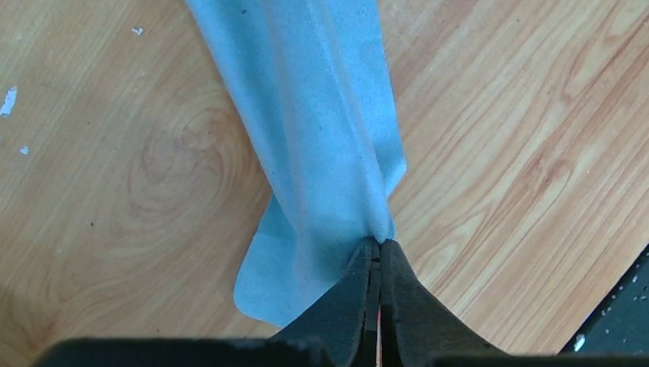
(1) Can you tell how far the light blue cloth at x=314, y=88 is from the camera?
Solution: ~147 millimetres
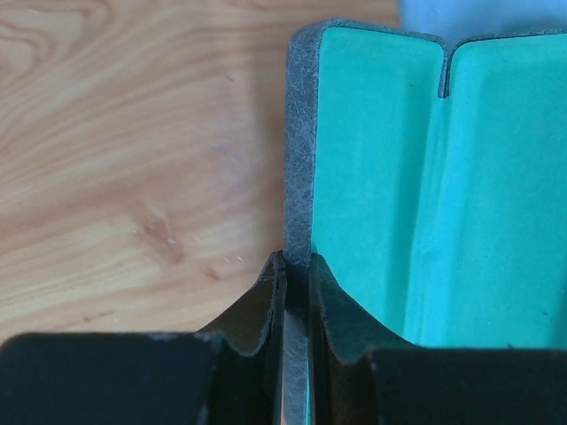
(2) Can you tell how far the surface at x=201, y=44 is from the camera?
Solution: ~159 millimetres
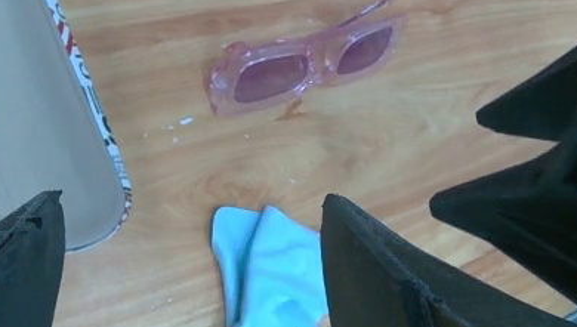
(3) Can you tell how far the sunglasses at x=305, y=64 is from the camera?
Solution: ~384 millimetres
